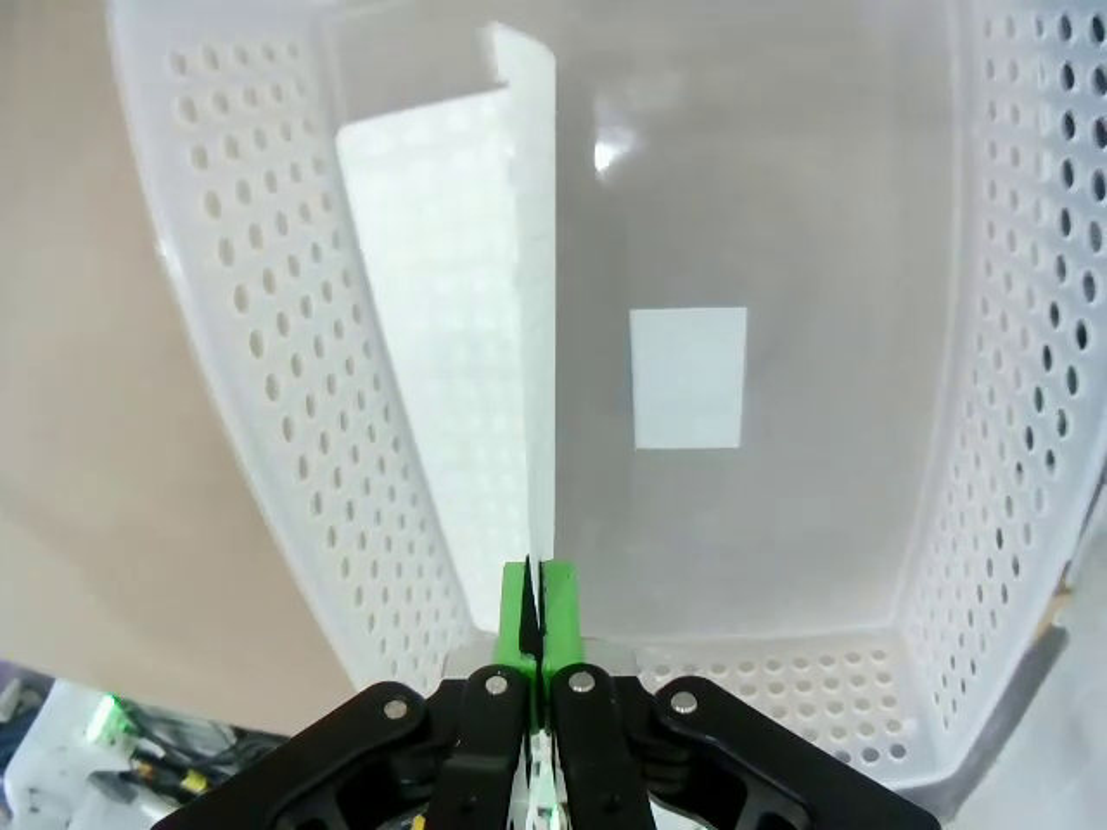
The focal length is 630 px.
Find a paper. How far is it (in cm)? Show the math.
Location: (459, 329)
Edges: (381, 329), (554, 329)
Apparent span = 554 − 381 = 173 px
True span ≈ 5.7 cm
Depth = focal length × true span ÷ apparent span = 630 × 5.7 ÷ 173 = 20.8 cm
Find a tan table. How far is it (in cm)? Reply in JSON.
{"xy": [87, 433], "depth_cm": 25.1}
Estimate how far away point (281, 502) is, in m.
0.151
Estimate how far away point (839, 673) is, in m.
0.233
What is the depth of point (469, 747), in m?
0.083
